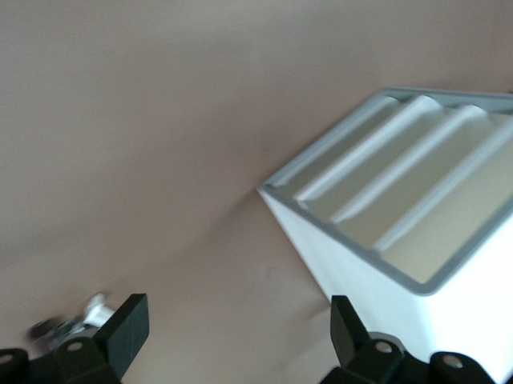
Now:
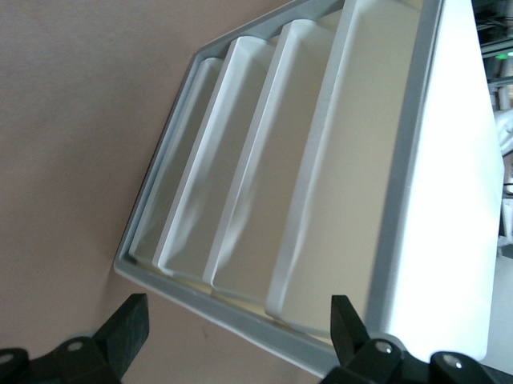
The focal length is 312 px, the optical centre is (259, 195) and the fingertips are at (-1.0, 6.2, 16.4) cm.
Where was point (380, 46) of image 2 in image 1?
out of view
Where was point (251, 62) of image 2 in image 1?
[420, 115]
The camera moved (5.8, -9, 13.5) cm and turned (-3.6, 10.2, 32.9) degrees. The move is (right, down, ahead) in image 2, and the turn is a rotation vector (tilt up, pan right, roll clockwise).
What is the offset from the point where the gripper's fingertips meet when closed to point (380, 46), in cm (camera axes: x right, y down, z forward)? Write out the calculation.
Match in image 1: out of view, so can't triangulate
Estimated depth ≈ 22.4 cm
Right of the camera ≈ 8.8 cm
Down from the camera ≈ -10.8 cm
Offset = (right, down, depth) - fingertips = (8.8, -10.8, 22.4) - (-1.0, 6.2, 16.4) = (9.8, -17.0, 6.0) cm
Between the fingers? no
